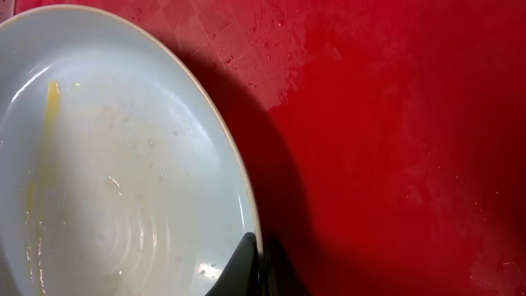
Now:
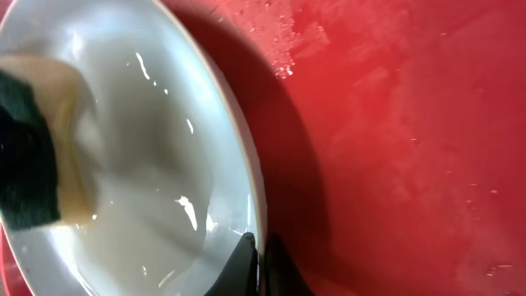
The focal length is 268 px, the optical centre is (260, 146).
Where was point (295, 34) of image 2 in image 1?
[308, 52]
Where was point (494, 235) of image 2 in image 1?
[500, 234]
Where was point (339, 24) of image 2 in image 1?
[350, 43]
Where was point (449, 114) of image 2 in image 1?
[454, 125]
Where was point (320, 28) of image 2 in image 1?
[333, 46]
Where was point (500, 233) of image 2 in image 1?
[505, 232]
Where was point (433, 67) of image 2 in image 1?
[438, 82]
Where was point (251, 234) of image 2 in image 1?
on the gripper
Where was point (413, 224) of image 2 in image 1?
[426, 229]
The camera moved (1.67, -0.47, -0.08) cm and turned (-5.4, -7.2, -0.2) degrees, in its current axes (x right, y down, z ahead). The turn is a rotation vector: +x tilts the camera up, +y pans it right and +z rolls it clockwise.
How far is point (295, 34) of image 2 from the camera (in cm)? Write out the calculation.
In image 1: (308, 52)
Lens distortion: small
With the camera's turn undone = (308, 52) rotated by (5.4, 7.2, 0.2) degrees = (347, 19)
Disparity in x = 347 - 295 = 52 px
Pixels from centre = 347 - 260 = 87 px
Depth = (focal length · move right - pixels from centre · move ahead) / disparity = (268 · 1.67 - 87 · (-0.08)) / 52 = (447.56 - (-6.96)) / 52 = 454.52 / 52 = 8.7 cm
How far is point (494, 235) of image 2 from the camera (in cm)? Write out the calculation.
In image 1: (500, 234)
Lens distortion: small
With the camera's turn undone = (500, 234) rotated by (5.4, 7.2, 0.2) degrees = (560, 217)
Disparity in x = 560 - 494 = 66 px
Pixels from centre = 560 - 260 = 300 px
Depth = (focal length · move right - pixels from centre · move ahead) / disparity = (268 · 1.67 - 300 · (-0.08)) / 66 = (447.56 - (-24)) / 66 = 471.56 / 66 = 7.1 cm
